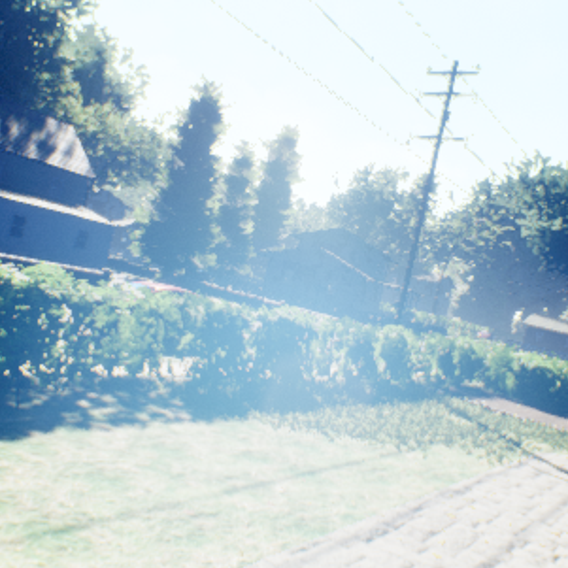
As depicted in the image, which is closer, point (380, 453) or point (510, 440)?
point (380, 453)

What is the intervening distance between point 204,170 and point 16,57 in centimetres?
2283

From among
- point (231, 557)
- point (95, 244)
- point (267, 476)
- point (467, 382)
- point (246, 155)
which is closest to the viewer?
point (231, 557)

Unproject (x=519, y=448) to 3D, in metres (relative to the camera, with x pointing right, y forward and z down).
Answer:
(5.53, 14.13, 3.79)

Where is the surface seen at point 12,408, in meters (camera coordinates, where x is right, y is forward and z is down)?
(-3.71, 8.62, 1.68)

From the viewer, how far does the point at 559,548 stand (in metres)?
8.00

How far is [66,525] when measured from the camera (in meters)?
5.68

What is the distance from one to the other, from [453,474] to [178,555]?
6.30m

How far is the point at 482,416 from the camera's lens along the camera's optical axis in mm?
17034

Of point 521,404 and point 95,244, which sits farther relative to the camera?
point 95,244

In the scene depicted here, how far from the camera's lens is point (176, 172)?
45279 mm

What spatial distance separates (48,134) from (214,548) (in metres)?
50.2

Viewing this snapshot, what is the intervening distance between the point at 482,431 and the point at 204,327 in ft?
24.4

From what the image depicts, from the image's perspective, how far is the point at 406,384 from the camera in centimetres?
2059

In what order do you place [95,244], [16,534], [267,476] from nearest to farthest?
[16,534] → [267,476] → [95,244]

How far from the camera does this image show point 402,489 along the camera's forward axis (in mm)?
8993

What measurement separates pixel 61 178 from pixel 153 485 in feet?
151

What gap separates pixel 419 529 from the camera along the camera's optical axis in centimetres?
754

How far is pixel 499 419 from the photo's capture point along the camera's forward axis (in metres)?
17.4

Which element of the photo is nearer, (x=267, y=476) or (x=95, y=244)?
(x=267, y=476)

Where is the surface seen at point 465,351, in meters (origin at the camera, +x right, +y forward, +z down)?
(7.11, 23.46, 2.59)

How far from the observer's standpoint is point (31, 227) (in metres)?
42.3

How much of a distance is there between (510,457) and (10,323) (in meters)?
10.1
